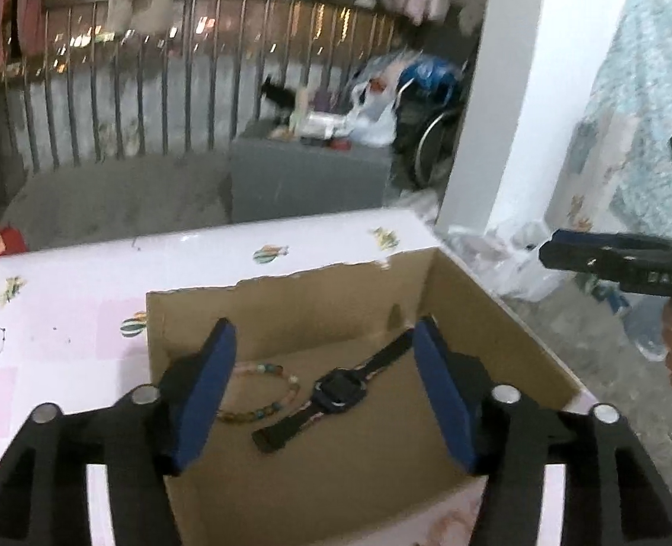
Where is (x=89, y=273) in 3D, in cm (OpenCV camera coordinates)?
(-34.9, 0.9, 42.9)

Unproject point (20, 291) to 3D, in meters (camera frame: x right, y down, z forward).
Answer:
(-0.444, 0.040, 0.369)

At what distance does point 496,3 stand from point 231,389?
1534 mm

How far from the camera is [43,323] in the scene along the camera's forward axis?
34.3cm

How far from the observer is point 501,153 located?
1245mm

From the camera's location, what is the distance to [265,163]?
3.910 ft

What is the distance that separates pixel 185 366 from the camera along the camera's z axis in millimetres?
97

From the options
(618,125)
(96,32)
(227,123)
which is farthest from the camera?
(227,123)

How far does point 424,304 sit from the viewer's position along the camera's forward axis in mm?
426

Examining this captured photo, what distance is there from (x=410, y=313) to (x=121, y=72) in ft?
6.969

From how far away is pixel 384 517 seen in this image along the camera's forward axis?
25.3 cm

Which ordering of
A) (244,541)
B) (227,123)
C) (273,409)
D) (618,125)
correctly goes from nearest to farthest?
(244,541) < (273,409) < (618,125) < (227,123)

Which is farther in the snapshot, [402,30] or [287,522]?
[402,30]

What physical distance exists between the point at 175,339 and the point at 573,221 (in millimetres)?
1597

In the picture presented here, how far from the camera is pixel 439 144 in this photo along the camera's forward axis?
5.723 ft

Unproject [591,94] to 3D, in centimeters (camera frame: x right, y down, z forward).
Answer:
(122.0, -79.8, 124.0)

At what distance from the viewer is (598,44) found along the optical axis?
3.471 feet

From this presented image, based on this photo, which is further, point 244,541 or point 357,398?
point 357,398

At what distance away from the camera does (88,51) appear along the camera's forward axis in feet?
4.586

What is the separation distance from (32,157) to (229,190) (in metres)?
1.374

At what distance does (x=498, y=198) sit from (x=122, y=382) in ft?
4.569

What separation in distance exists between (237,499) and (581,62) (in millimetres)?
1772

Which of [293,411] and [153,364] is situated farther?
[293,411]
